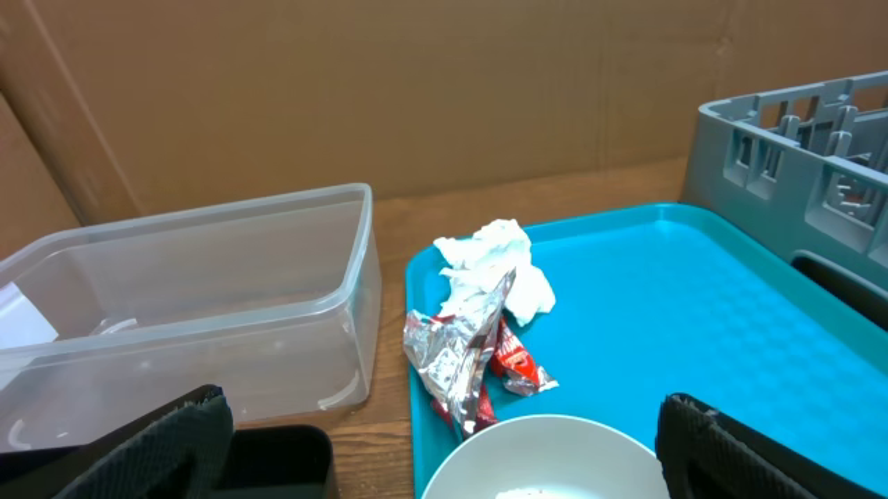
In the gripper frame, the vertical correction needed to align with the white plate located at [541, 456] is 12 cm down.
